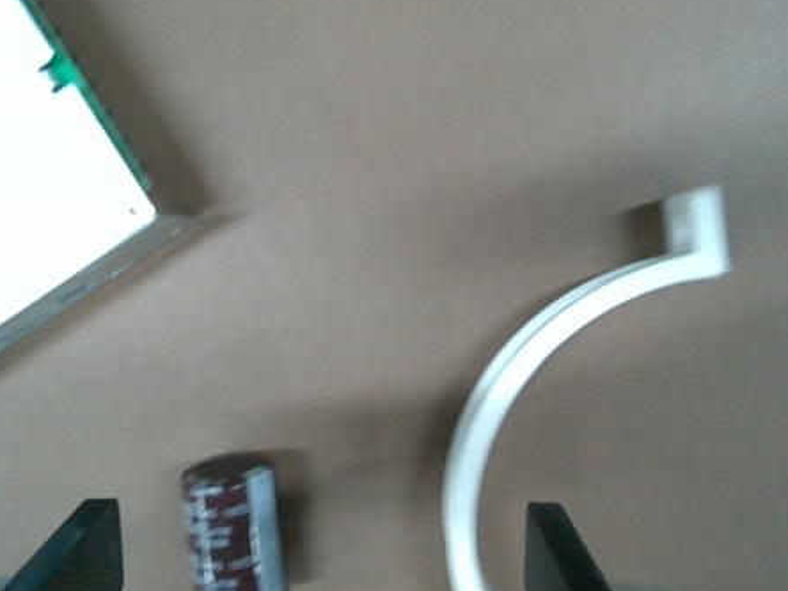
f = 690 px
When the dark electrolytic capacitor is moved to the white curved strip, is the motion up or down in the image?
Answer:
up
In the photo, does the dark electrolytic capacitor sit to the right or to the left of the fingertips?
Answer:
left
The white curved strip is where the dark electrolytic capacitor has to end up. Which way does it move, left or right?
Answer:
right
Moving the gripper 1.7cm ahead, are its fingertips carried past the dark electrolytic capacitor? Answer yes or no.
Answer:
no
